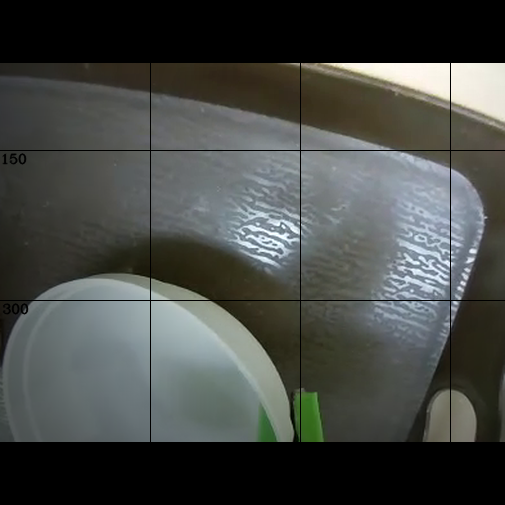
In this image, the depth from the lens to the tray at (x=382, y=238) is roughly 174mm.
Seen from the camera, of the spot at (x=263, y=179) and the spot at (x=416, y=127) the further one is the spot at (x=263, y=179).
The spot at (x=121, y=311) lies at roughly 158mm from the camera.
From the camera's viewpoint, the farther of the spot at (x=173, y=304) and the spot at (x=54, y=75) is the spot at (x=54, y=75).
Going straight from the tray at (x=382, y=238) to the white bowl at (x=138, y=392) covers 110mm.
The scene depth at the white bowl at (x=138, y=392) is 169mm.
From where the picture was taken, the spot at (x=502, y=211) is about 158mm away.
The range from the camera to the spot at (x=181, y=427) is 168mm.
